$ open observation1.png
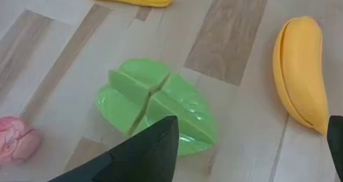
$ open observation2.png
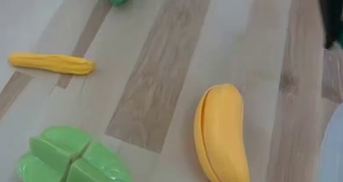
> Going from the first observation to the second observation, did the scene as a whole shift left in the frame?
yes
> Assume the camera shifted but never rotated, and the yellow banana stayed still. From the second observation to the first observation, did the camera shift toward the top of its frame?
no
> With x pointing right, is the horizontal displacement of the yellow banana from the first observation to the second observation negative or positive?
negative
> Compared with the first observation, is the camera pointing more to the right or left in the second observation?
right
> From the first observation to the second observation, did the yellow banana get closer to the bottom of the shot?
yes
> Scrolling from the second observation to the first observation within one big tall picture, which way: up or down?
down
